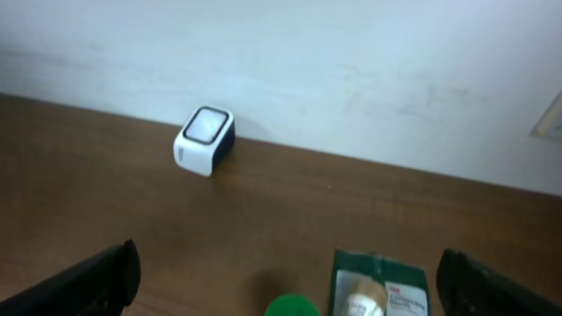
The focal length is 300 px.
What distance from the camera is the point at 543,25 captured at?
1.426 feet

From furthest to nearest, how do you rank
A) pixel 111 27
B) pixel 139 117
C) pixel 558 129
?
pixel 139 117 > pixel 111 27 > pixel 558 129

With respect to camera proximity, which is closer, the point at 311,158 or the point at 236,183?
the point at 236,183

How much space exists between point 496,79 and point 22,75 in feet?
3.44

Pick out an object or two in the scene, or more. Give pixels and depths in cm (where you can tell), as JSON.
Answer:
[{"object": "scanner", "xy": [203, 139], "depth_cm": 59.1}, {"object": "pale wall", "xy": [359, 72], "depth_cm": 54.6}, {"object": "pouch", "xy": [381, 285]}]

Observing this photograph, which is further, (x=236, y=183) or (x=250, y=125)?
(x=250, y=125)

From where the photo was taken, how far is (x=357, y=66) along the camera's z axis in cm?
53.9

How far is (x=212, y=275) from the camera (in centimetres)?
45.3

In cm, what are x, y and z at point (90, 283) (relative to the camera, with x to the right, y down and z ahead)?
(-4.8, 3.2, 7.6)

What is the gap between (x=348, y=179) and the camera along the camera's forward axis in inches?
24.45

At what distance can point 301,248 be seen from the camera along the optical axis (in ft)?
1.63

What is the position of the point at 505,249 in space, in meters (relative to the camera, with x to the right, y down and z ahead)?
(0.386, 0.157, 0.513)

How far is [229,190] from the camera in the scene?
0.58 m

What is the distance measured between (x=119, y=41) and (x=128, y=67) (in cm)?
6.0

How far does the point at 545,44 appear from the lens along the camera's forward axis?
45.1cm

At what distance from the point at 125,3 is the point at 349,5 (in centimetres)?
41.9

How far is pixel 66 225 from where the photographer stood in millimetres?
505

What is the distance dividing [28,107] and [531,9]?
1065mm
